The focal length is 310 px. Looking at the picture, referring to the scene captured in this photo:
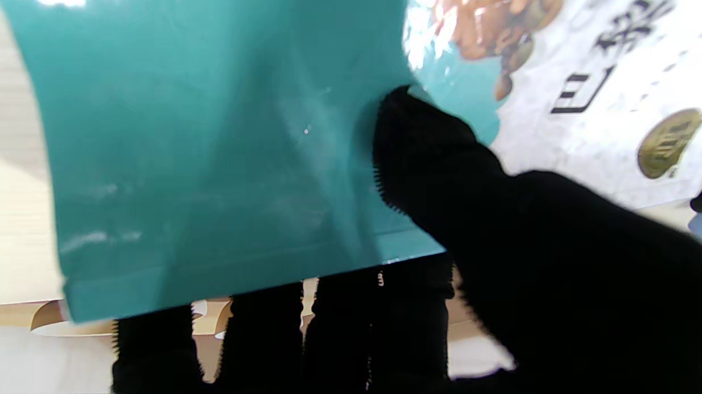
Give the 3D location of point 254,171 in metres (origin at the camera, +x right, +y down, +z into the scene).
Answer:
(-0.028, -0.007, 0.088)

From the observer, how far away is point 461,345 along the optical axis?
1.501 feet

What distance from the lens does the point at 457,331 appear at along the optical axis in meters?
0.464

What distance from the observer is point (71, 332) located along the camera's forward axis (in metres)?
0.401

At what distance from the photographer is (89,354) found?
1.308ft

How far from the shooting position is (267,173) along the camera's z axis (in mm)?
89

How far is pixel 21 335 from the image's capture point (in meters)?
0.380

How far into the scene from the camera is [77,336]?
1.324 ft

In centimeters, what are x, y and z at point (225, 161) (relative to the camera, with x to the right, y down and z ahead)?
(-3.5, -1.0, 8.5)

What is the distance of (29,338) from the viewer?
1.256 feet
